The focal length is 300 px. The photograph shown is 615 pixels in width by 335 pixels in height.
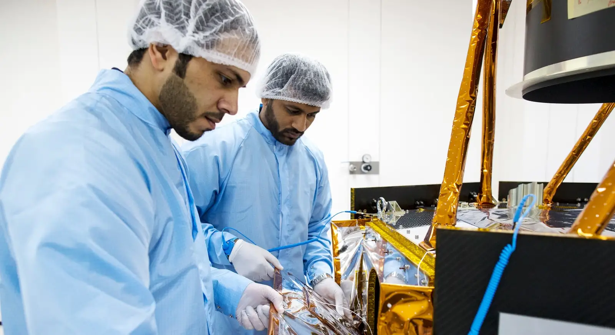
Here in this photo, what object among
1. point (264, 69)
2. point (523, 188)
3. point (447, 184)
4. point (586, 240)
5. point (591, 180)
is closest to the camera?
point (586, 240)

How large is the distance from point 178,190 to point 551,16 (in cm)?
75

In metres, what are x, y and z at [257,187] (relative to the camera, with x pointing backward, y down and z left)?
(-1.17, 0.08, 0.19)

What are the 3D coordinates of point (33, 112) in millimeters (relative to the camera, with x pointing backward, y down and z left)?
(-2123, -385, 1907)

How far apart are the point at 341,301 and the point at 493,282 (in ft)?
2.32

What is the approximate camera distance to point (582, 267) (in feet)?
0.83

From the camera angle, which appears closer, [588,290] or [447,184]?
[588,290]

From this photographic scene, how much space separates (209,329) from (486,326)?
2.02 ft

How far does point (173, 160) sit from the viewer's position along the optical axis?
27.4 inches

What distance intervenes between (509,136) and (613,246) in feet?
8.49

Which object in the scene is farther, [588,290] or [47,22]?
[47,22]

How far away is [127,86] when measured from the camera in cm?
62

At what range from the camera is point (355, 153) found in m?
2.42

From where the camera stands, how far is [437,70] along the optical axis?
7.89 ft

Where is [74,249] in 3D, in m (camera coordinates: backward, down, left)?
(-0.42, 0.11, 0.32)

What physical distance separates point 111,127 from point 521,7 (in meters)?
2.92

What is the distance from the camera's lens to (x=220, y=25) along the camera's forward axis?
657mm

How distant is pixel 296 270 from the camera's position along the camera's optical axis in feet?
4.04

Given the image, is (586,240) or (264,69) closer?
(586,240)

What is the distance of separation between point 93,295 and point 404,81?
94.6 inches

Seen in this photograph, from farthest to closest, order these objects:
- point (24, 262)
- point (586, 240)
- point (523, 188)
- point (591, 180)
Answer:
point (591, 180)
point (523, 188)
point (24, 262)
point (586, 240)

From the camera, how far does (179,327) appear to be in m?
0.62

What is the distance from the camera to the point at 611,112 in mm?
1825
